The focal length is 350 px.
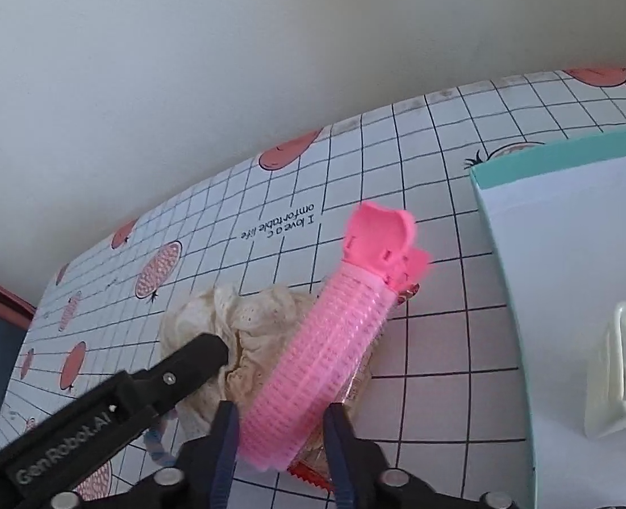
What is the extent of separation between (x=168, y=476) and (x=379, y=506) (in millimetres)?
48

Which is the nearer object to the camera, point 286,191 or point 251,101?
point 286,191

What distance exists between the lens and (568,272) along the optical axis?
4.95 inches

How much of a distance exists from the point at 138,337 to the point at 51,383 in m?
0.224

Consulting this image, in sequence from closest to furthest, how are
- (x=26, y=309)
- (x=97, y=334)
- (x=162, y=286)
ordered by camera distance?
1. (x=162, y=286)
2. (x=97, y=334)
3. (x=26, y=309)

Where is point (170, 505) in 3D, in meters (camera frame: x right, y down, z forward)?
(-0.030, 0.052, 0.055)

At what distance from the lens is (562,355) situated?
0.358ft

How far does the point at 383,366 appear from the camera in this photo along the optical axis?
15.2cm

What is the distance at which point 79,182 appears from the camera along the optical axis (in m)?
0.488

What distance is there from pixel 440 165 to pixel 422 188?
0.022 meters

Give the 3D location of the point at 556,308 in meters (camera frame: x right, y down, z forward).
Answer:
(0.104, 0.017, 0.121)

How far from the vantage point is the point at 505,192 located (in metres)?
0.154

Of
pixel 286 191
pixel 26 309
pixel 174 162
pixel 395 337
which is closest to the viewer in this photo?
pixel 395 337

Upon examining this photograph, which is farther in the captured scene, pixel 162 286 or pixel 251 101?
pixel 251 101

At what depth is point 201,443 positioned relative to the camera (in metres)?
0.081

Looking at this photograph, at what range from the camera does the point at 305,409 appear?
11.0cm

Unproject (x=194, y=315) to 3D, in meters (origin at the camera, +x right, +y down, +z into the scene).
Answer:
(-0.058, 0.029, 0.163)

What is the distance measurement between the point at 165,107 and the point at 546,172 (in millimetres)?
390

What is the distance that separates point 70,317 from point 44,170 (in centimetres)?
27.7

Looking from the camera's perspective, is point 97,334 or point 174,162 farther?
point 174,162

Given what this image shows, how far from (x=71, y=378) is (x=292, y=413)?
0.353m

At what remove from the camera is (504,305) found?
0.454ft

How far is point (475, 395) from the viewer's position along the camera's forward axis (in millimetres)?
123
